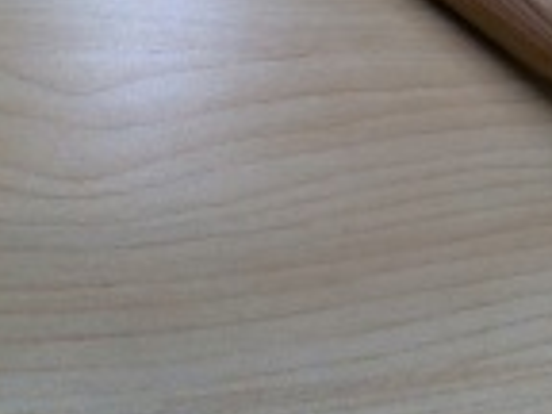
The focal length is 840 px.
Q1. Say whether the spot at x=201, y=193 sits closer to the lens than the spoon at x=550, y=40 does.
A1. Yes.

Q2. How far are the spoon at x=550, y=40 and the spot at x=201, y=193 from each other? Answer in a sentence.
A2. The distance from the spoon at x=550, y=40 to the spot at x=201, y=193 is 10.0 centimetres.

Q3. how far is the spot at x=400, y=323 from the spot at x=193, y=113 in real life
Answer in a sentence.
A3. The Euclidean distance from the spot at x=193, y=113 to the spot at x=400, y=323 measures 6.2 centimetres.

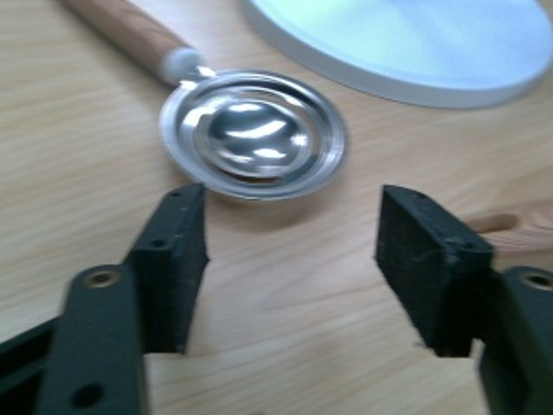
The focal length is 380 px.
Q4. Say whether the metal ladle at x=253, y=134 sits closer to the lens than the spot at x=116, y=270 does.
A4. No.

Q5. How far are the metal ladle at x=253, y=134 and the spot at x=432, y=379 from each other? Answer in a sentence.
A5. The distance from the metal ladle at x=253, y=134 to the spot at x=432, y=379 is 10.7 centimetres.

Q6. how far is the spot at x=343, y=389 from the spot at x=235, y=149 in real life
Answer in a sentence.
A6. The Euclidean distance from the spot at x=235, y=149 to the spot at x=343, y=389 measures 9.1 centimetres.

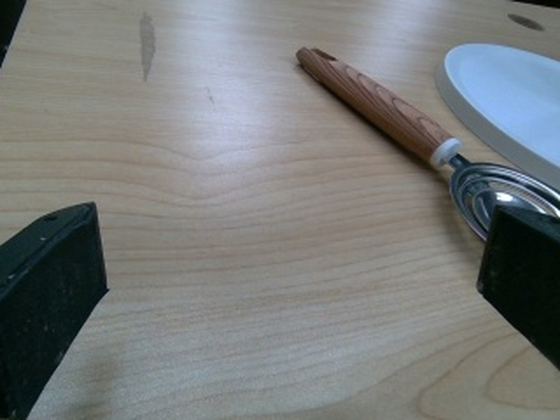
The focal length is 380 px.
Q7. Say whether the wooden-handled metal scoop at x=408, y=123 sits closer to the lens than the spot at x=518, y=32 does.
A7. Yes.

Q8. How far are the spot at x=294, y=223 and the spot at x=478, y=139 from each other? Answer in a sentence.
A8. The distance from the spot at x=294, y=223 to the spot at x=478, y=139 is 15.9 centimetres.

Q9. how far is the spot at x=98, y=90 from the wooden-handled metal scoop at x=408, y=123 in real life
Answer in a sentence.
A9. The Euclidean distance from the wooden-handled metal scoop at x=408, y=123 to the spot at x=98, y=90 measures 16.4 centimetres.

